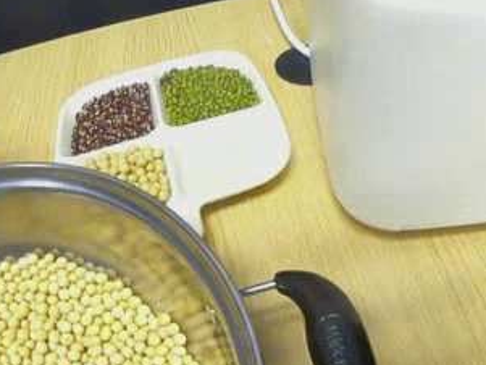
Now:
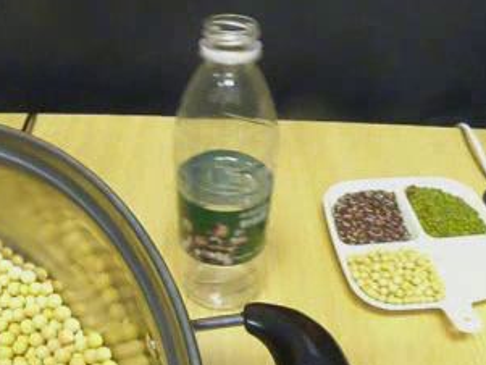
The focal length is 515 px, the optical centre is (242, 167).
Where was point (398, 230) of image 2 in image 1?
[139, 126]
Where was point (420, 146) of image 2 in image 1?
[212, 22]
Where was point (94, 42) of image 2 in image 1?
out of view
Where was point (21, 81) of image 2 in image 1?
out of view
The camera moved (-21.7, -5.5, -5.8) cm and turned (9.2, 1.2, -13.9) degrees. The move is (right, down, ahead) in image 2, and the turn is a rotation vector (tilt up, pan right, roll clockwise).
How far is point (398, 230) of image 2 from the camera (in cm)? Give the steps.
Match in image 1: (139, 126)
Lens distortion: too large to triangulate
Estimated depth ≈ 43.2 cm
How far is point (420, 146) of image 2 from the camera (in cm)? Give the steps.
Match in image 1: (212, 22)
Lens distortion: too large to triangulate
Estimated depth ≈ 58.4 cm
